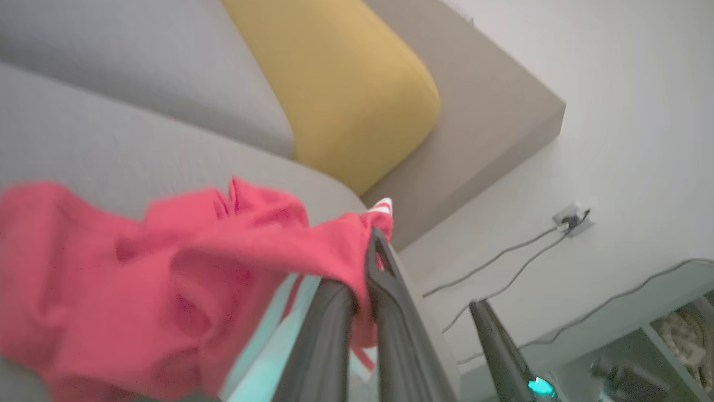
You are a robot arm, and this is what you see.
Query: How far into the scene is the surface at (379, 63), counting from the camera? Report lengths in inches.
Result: About 27.0 in.
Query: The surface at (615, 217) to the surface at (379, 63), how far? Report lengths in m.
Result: Somewhere around 0.717 m.
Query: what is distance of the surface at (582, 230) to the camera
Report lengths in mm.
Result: Approximately 716 mm.
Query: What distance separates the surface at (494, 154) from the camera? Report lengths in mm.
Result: Approximately 762 mm.
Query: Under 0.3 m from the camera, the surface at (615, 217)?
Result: nope
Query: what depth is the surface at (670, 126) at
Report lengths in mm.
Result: Looks like 660 mm.
